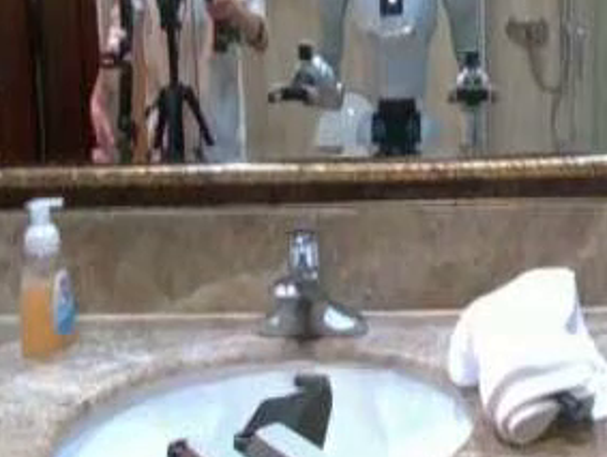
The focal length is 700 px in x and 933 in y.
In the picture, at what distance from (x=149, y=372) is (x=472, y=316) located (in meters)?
0.428

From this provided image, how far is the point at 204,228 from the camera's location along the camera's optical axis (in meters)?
1.095

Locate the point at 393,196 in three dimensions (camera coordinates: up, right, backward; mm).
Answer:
(36, 136, -1018)

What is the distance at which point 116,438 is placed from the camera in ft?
2.695

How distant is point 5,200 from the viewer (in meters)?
1.151

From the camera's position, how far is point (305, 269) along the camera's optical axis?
0.962m

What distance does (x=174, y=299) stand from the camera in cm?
112.3

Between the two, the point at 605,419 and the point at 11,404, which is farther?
the point at 11,404

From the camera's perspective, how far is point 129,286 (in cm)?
113.6

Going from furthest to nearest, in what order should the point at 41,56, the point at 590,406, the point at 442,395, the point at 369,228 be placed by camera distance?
the point at 41,56 → the point at 369,228 → the point at 442,395 → the point at 590,406

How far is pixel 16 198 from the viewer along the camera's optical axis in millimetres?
1144

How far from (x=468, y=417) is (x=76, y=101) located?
204.3cm

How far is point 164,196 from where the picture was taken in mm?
1099

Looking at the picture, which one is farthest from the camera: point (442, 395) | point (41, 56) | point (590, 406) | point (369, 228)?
point (41, 56)

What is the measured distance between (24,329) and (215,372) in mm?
264

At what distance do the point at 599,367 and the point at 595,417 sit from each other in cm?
3.9

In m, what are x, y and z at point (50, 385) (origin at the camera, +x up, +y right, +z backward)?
(-0.142, -0.300, -0.944)

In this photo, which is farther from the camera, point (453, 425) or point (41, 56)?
point (41, 56)

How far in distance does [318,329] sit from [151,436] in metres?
0.253

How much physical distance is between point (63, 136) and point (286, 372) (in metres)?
1.819

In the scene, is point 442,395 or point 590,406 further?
point 442,395

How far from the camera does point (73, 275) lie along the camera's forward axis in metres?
1.152

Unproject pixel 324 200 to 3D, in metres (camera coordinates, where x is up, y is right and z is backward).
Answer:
(0.032, 0.037, -1.046)
